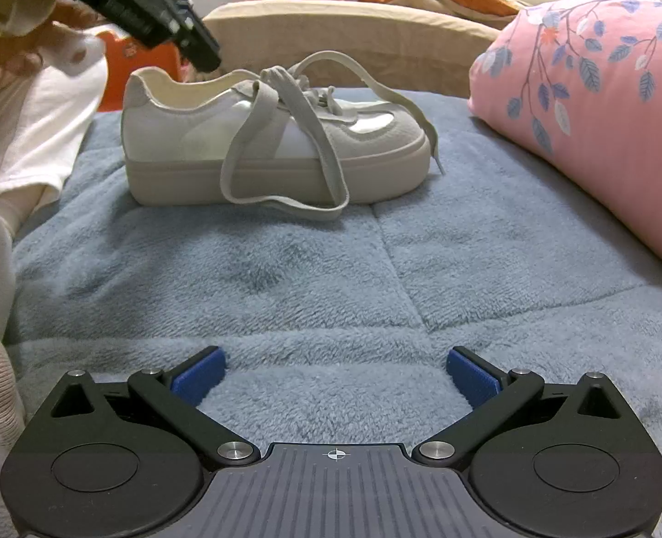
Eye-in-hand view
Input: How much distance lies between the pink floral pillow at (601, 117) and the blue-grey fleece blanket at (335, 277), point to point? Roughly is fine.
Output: roughly 28 centimeters
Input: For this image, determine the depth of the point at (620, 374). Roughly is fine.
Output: roughly 13 centimeters
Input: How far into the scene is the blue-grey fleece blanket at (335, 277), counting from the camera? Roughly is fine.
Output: roughly 19 centimeters
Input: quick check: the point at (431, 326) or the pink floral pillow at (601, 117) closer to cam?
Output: the point at (431, 326)
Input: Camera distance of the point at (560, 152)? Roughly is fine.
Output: roughly 29 centimeters
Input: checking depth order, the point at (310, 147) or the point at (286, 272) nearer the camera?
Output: the point at (286, 272)
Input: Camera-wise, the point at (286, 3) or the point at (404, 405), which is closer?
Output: the point at (404, 405)
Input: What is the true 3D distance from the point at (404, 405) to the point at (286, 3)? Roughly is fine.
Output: roughly 91 centimeters
